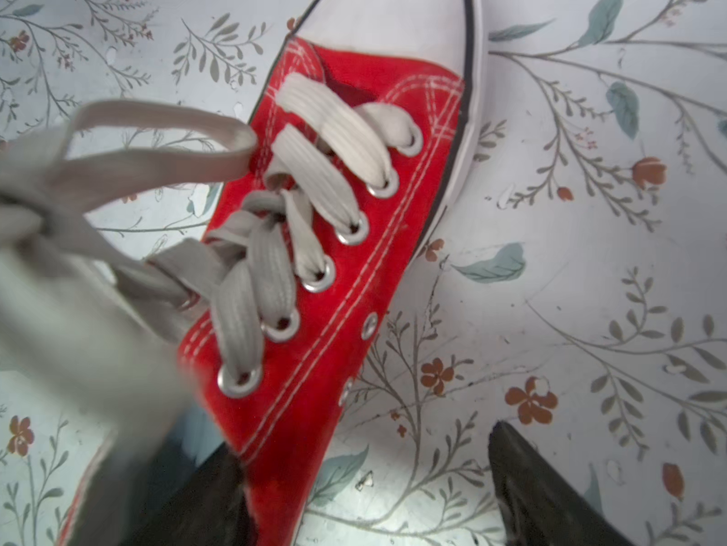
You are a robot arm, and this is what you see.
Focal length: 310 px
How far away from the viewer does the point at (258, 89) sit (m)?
Looks like 0.163 meters.
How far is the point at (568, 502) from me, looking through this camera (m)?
It's roughly 0.063 meters from the lens.
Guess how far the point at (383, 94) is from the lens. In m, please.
0.105 meters.
